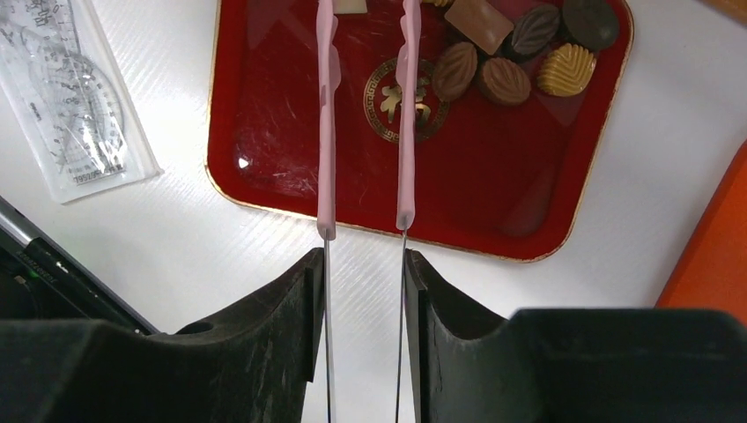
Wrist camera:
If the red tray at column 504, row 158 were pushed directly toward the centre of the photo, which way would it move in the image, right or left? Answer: Left
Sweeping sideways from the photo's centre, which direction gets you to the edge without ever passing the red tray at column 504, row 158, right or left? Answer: Left
